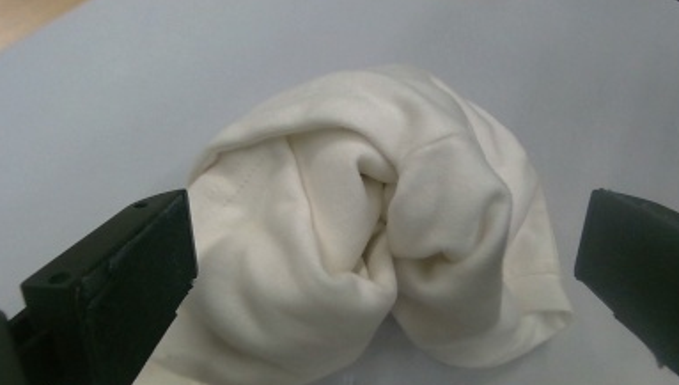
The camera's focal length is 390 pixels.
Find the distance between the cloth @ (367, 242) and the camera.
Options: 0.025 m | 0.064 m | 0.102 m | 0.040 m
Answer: 0.102 m
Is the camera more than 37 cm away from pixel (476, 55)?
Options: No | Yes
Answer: No
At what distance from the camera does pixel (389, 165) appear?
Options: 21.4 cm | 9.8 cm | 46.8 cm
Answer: 9.8 cm
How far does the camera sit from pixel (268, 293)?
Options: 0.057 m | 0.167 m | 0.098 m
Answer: 0.098 m
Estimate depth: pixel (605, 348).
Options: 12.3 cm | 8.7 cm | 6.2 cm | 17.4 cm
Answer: 17.4 cm
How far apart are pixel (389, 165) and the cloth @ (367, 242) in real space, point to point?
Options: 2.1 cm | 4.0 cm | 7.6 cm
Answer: 2.1 cm
